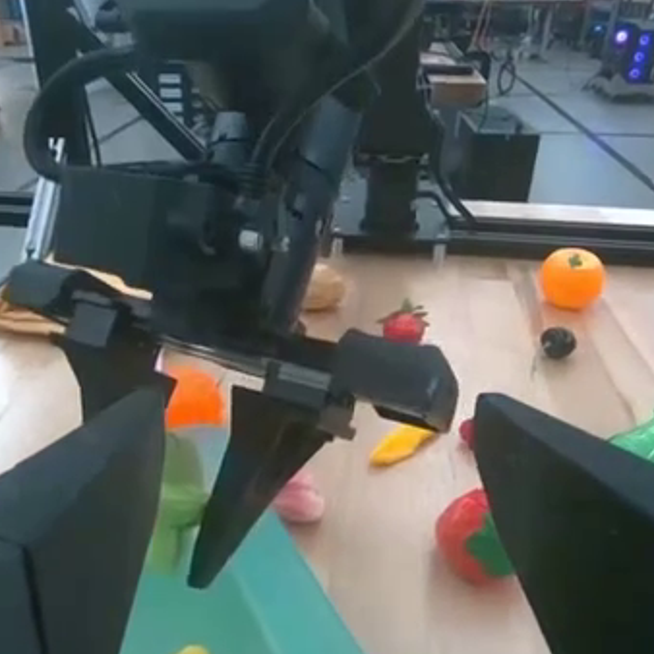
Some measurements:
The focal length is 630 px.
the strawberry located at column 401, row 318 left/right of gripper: Right
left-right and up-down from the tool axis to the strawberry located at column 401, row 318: Right by 10.1 centimeters, down by 11.0 centimeters
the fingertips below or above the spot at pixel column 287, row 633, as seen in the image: Above
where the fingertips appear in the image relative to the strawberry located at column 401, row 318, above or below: Below
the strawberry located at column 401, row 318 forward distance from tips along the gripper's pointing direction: 36.9 centimeters
